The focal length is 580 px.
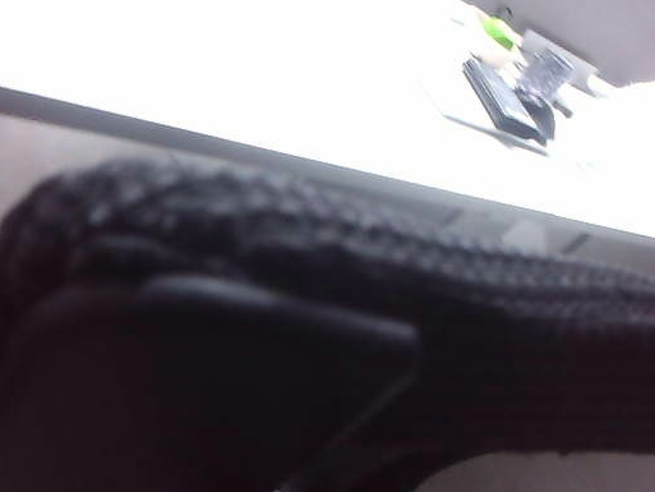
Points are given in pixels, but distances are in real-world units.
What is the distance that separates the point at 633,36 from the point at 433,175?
161.6 centimetres

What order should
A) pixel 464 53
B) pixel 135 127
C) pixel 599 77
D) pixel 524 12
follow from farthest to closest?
pixel 599 77 > pixel 524 12 > pixel 464 53 > pixel 135 127

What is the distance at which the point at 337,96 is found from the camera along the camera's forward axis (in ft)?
2.270

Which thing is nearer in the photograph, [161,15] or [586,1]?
[161,15]

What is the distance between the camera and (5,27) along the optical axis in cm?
44.1

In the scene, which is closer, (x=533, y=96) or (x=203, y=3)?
(x=203, y=3)

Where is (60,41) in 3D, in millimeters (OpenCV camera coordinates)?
(-211, -162, 466)

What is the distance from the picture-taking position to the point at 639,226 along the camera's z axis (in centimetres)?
105.8

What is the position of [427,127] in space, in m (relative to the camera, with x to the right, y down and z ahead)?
(0.137, -0.164, 0.788)

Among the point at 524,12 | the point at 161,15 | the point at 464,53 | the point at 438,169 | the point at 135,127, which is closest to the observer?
the point at 135,127

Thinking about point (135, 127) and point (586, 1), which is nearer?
point (135, 127)

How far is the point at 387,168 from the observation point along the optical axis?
2.081ft

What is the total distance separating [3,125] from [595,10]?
1719 mm

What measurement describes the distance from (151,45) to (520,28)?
1.400m

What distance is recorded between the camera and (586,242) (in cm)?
280.3

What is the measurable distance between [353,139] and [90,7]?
0.283 meters

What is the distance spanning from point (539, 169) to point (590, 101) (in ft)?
2.781

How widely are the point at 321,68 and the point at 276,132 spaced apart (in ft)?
0.679

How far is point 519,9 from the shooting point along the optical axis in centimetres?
158.5

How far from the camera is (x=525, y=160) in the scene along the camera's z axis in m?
0.935

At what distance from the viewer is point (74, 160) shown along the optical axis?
163.3cm

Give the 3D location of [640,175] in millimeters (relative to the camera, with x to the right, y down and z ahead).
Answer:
(748, -168, 1357)

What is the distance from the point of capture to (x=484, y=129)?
0.907 meters
